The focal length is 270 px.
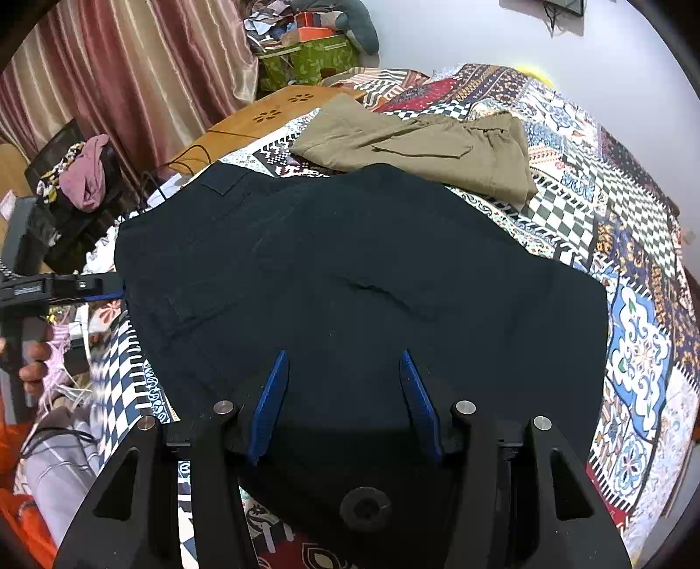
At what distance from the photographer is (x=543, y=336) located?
0.383 feet

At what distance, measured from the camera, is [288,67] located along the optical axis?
1107 mm

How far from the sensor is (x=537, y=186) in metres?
0.236

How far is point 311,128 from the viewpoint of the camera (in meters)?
0.361

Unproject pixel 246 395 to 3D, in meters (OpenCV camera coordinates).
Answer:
(-0.033, 0.035, 0.083)

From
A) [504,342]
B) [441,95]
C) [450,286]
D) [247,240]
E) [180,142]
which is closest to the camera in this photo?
[504,342]

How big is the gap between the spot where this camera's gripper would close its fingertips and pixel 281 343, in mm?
34

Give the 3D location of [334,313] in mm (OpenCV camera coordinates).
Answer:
(-4, 11, 139)

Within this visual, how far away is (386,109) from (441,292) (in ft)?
1.667

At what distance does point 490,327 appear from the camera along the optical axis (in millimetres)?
125

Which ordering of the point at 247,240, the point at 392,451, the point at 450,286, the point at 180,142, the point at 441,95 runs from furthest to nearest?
the point at 180,142
the point at 441,95
the point at 247,240
the point at 450,286
the point at 392,451

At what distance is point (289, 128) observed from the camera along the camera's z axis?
371 millimetres

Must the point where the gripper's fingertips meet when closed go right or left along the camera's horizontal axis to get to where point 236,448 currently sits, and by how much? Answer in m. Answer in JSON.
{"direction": "left", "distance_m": 0.030}

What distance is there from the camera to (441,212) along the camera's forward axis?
18.2cm

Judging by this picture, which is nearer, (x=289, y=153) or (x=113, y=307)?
(x=113, y=307)

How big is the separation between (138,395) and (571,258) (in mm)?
351

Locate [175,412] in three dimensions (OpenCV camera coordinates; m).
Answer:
(-0.087, 0.063, 0.112)

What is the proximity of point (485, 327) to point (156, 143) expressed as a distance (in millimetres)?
1638

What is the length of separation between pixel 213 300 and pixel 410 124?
0.342 m

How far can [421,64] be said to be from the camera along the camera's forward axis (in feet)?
3.516

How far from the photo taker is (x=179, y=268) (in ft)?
0.659

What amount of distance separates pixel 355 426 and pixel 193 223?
0.843ft

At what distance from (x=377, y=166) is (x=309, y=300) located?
0.156m

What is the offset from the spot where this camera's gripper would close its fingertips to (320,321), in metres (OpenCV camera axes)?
(-0.012, -0.021, 0.009)

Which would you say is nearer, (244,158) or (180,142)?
(244,158)

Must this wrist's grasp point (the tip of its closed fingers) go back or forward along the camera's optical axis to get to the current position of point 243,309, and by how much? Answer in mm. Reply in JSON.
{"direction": "forward", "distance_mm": 25}
